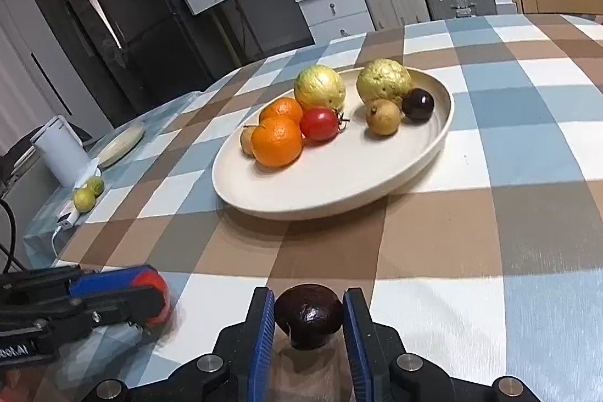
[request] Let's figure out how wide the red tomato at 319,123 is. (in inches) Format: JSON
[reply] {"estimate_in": 1.2}
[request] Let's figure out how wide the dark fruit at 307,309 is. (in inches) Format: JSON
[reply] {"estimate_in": 0.9}
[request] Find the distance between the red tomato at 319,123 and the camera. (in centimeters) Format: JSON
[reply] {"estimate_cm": 26.3}
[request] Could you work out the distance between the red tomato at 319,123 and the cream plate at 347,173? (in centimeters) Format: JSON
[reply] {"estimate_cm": 5.4}
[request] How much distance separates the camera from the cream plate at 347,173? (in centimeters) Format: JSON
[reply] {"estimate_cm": 23.8}
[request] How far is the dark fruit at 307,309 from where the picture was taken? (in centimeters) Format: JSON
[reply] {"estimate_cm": 12.0}
